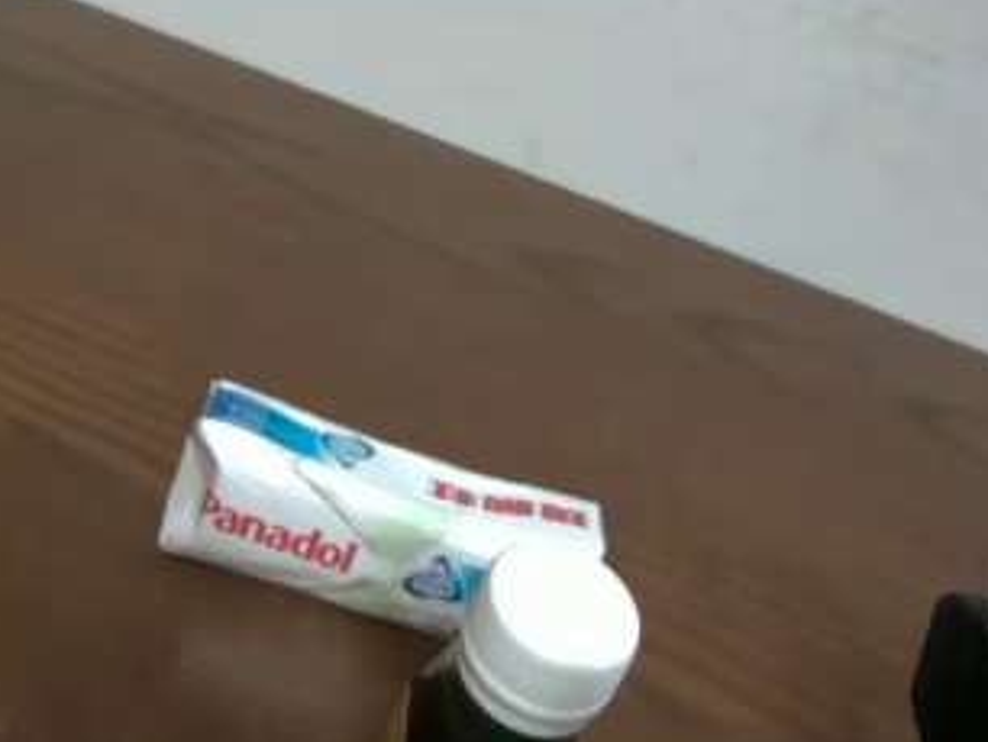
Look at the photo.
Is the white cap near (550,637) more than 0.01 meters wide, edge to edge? Yes.
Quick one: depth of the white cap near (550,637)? 18.3 centimeters.
